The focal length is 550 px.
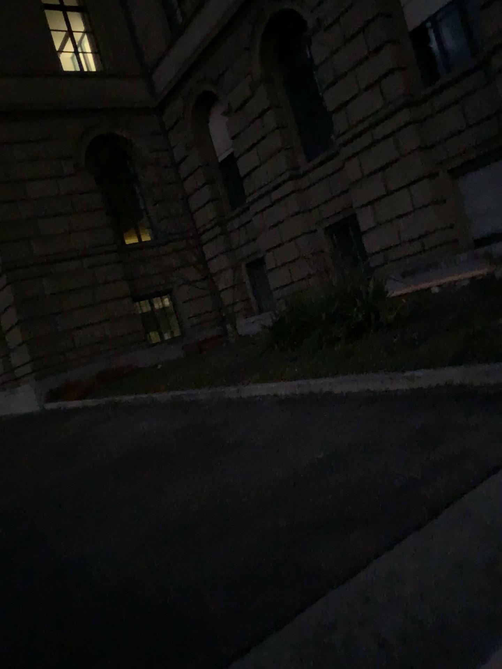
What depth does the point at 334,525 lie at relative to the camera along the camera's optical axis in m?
2.22

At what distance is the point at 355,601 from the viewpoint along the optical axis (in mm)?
1654

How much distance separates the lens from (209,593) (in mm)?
1955

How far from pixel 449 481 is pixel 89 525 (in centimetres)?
204

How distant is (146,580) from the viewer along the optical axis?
87.7 inches

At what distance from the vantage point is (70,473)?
4789 mm

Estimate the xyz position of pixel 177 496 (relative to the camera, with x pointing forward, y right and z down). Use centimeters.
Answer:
(326, -42, 100)

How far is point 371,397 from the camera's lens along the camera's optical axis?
4.43 m

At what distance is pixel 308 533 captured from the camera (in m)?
2.22

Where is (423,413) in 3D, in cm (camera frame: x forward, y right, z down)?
(351, 110, 54)

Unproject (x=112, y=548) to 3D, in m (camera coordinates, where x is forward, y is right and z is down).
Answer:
(2.70, -0.67, 1.08)

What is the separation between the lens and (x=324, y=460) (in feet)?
10.3

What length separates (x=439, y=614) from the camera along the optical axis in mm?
1479

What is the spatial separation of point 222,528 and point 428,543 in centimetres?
103

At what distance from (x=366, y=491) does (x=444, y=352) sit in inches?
88.4
